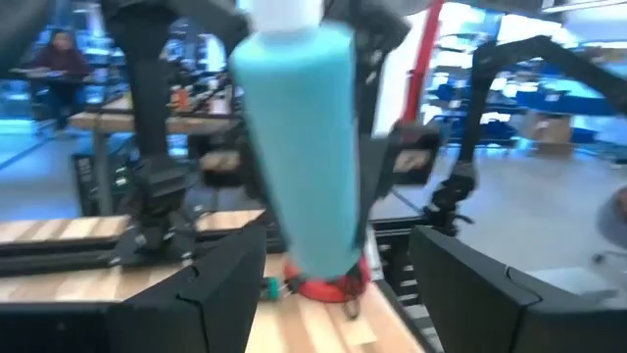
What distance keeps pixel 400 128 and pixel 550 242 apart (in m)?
3.097

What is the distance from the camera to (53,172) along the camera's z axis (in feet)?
9.336

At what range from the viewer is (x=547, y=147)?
16.860 ft

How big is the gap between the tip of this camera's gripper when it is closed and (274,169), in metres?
0.058

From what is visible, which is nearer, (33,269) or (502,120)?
(33,269)

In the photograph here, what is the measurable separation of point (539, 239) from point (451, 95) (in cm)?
287.2

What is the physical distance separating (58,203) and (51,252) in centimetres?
230.5

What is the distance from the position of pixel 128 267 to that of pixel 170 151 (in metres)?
0.206

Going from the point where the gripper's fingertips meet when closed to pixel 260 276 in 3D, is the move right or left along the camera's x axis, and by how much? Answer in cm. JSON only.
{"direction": "left", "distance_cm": 2.7}

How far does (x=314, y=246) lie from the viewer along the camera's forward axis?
177 millimetres

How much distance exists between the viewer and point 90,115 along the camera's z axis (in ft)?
5.426

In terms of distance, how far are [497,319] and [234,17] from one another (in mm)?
348

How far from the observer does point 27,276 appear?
0.486 metres

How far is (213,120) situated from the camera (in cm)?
175.3

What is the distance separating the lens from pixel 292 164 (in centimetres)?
14.8

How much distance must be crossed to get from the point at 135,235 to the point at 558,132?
20.415 feet

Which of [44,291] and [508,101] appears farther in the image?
[508,101]

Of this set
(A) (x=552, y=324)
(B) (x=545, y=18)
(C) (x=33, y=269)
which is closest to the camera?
(A) (x=552, y=324)

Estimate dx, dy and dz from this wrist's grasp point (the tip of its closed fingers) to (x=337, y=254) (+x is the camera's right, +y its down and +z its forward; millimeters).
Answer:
(3, 24, 74)

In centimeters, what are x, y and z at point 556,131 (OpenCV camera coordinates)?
(388.2, -76.6, 504.6)

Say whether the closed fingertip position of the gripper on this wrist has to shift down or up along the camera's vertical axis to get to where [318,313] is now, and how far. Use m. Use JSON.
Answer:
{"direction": "down", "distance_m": 0.180}

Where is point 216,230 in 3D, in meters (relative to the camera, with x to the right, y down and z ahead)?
(-0.197, 0.101, 0.626)

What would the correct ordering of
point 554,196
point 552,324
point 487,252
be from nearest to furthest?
point 552,324 → point 487,252 → point 554,196

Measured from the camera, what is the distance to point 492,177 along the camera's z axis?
4200mm

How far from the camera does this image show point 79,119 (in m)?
1.575

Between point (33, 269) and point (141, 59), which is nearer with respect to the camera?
point (141, 59)

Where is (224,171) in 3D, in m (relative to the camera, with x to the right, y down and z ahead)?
(-0.071, -0.007, 0.248)
